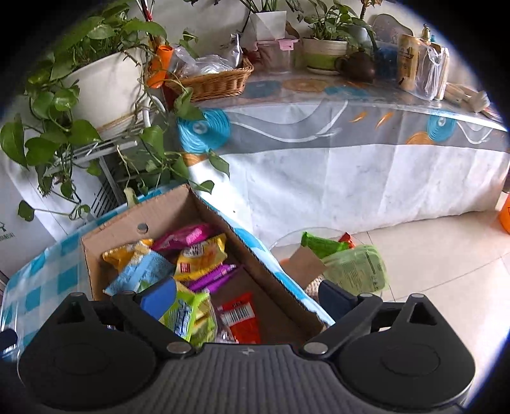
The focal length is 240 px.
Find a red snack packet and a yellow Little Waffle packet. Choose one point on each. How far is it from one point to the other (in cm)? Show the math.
Red snack packet: at (236, 314), depth ≈ 23.9 cm
Yellow Little Waffle packet: at (199, 259), depth ≈ 26.4 cm
Difference across the image ≈ 7.0 cm
Depth difference = 26.4 − 23.9 = 2.5 cm
Total distance = √(difference across the image² + depth difference²) = √(7.0² + 2.5²) = 7.4 cm
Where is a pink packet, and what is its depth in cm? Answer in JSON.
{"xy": [186, 236], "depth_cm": 29.4}
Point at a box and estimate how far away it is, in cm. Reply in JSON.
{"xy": [284, 319], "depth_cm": 25.6}
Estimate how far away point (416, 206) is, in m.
0.62
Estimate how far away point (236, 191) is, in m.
0.54
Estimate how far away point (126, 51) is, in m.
0.29
